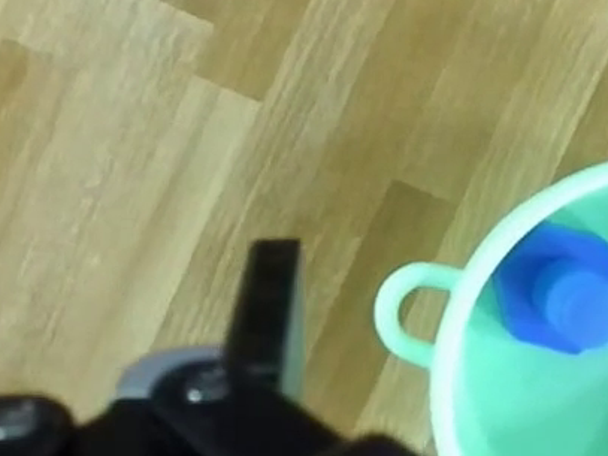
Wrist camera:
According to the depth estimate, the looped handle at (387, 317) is 37.2 cm from the camera.
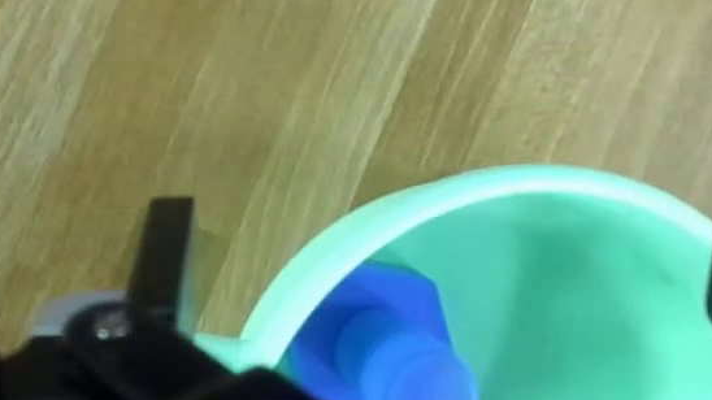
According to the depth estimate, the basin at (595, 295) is 28.2 cm from the camera.
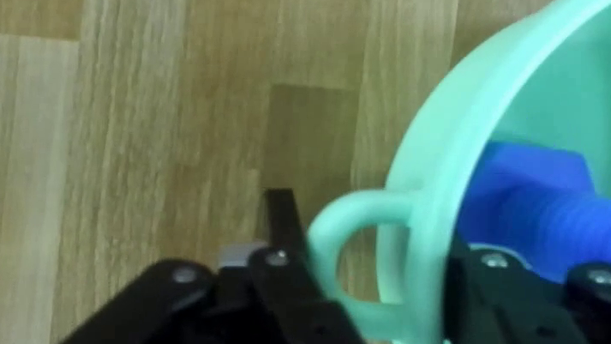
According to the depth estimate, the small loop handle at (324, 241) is 14.8 cm from the camera.
